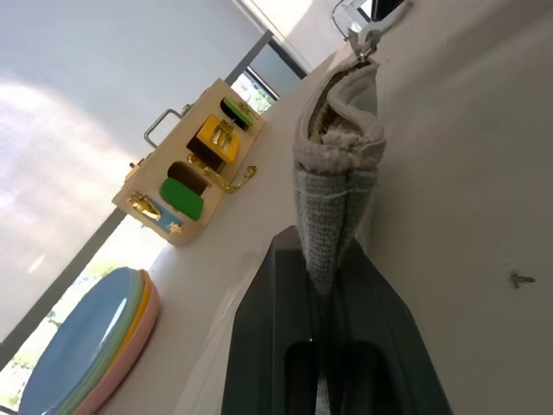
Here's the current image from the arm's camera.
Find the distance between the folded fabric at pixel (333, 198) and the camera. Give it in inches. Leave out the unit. 2.4
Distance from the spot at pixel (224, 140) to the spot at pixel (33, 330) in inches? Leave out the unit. 20.5
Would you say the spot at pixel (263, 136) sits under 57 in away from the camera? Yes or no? yes
